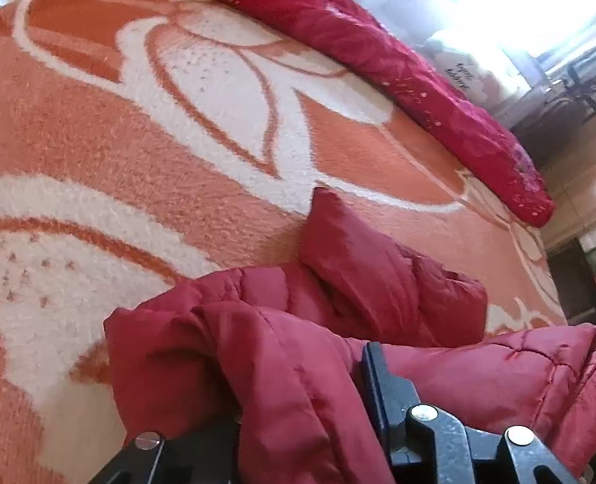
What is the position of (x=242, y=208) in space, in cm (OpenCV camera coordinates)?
(-5.0, -3.1, 28.6)

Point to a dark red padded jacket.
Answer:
[502,373]

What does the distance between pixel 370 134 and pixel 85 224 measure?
45.3cm

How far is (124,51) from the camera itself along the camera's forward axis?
30.1 cm

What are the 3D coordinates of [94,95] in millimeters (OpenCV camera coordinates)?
(-206, -149, 251)

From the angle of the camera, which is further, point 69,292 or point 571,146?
point 571,146

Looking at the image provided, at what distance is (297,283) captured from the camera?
24.6 cm

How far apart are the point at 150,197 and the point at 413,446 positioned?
0.808 feet

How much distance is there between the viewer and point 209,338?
10.3 cm

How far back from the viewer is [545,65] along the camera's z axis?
1431 mm

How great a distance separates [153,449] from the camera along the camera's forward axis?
0.202 ft

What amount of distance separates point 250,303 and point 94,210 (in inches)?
5.50

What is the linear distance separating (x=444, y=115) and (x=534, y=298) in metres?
0.510

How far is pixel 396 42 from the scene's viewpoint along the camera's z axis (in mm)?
658

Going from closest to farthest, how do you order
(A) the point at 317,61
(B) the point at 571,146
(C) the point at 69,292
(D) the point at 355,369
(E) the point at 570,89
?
(D) the point at 355,369, (C) the point at 69,292, (A) the point at 317,61, (E) the point at 570,89, (B) the point at 571,146

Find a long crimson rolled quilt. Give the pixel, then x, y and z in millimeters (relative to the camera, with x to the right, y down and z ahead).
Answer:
(372, 49), at (151, -430, 608)

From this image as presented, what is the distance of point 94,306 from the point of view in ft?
0.587

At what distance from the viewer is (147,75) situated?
0.303 meters

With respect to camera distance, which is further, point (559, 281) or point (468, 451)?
point (559, 281)
